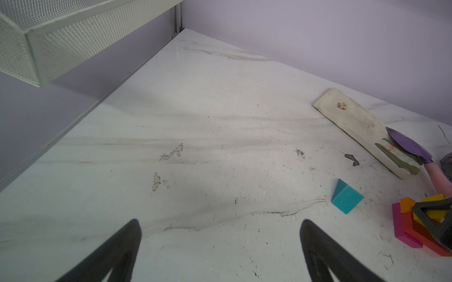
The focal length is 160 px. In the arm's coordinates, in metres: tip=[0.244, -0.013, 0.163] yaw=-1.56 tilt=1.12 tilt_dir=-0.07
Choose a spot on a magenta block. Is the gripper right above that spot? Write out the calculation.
Magenta block: at (402, 235)
Going straight down, the gripper lands at: (202, 251)
Error right in the picture ≈ 0.324 m
Error up in the picture ≈ 0.020 m
Picture right, in the arm's axes = (cos(yaw), sin(yaw)) = (cos(-1.56), sin(-1.56)) = (0.011, -1.000)
Picture up, in the arm's axes = (-sin(yaw), cos(yaw)) = (1.000, 0.011)
Move = error right × picture right + error up × picture up = 0.324 × (0.011, -1.000) + 0.020 × (1.000, 0.011) = (0.024, -0.324) m
Target = tip + move = (0.244, -0.013) + (0.024, -0.324) = (0.268, -0.337) m
Distance to move = √(0.024² + (-0.324)²) = 0.325 m
Lined up (within 0.02 m)? 0.325 ≥ 0.02, so no
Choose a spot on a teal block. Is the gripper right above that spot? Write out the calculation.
Teal block: at (347, 197)
Going straight down, the gripper lands at: (202, 251)
Error right in the picture ≈ 0.243 m
Error up in the picture ≈ 0.071 m
Picture right, in the arm's axes = (cos(yaw), sin(yaw)) = (cos(-1.56), sin(-1.56)) = (0.011, -1.000)
Picture up, in the arm's axes = (-sin(yaw), cos(yaw)) = (1.000, 0.011)
Move = error right × picture right + error up × picture up = 0.243 × (0.011, -1.000) + 0.071 × (1.000, 0.011) = (0.074, -0.242) m
Target = tip + move = (0.244, -0.013) + (0.074, -0.242) = (0.318, -0.255) m
Distance to move = √(0.074² + (-0.242)²) = 0.253 m
Lined up (within 0.02 m)? 0.253 ≥ 0.02, so no
